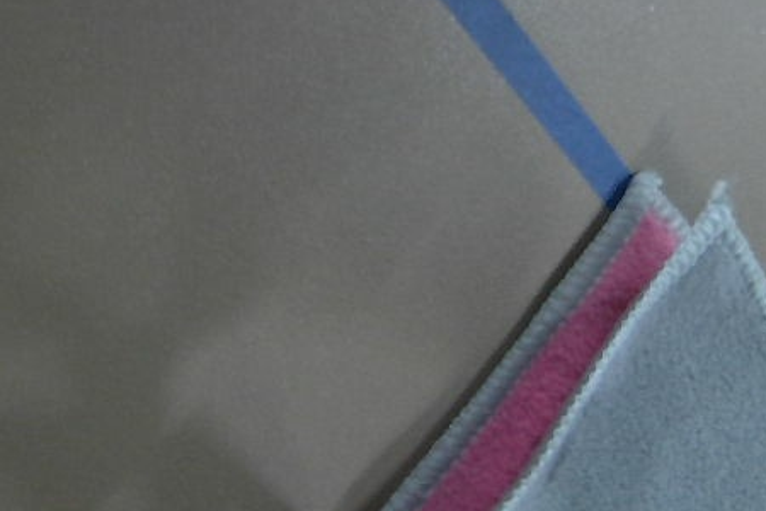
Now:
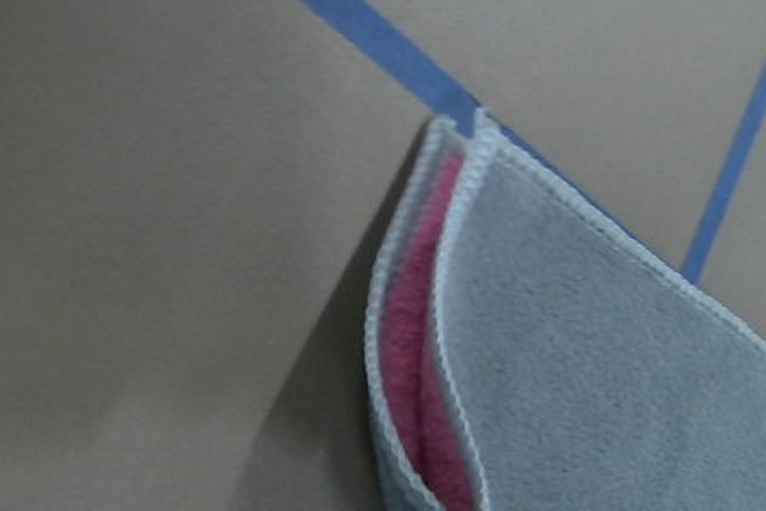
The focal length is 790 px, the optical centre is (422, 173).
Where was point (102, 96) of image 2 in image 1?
[323, 160]
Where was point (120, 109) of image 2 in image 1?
[336, 177]
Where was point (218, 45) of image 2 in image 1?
[442, 123]
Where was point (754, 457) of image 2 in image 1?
out of view
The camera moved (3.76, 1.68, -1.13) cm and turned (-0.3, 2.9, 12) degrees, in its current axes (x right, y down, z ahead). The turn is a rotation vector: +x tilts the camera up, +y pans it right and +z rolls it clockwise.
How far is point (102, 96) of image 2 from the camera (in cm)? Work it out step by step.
In image 1: (323, 160)
Lens distortion: small
Corrected for the turn = (323, 160) rotated by (0.3, -2.9, -12) degrees = (281, 181)
Shift in x = 281 − 102 = 179 px
Pixels from centre = 281 − 422 = -141 px
Depth = (focal length × move right − pixels from centre × move ahead) / shift = (790 × 3.76 − (-141) × (-1.13)) / 179 = (2970.4 − 159.33) / 179 = 2811.07 / 179 = 15.7 cm
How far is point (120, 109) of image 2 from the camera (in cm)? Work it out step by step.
In image 1: (336, 177)
Lens distortion: small
Corrected for the turn = (336, 177) rotated by (0.3, -2.9, -12) degrees = (298, 195)
Shift in x = 298 − 120 = 178 px
Pixels from centre = 298 − 422 = -124 px
Depth = (focal length × move right − pixels from centre × move ahead) / shift = (790 × 3.76 − (-124) × (-1.13)) / 178 = (2970.4 − 140.12) / 178 = 2830.28 / 178 = 15.9 cm
